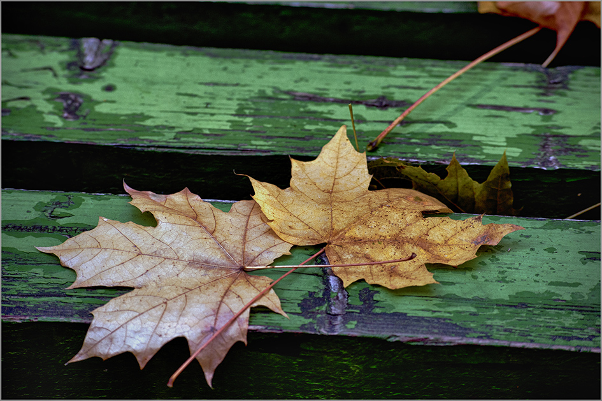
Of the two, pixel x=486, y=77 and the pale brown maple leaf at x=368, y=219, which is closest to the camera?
pale brown maple leaf at x=368, y=219
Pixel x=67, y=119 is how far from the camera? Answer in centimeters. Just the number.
31
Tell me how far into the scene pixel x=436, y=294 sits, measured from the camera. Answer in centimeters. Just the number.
22
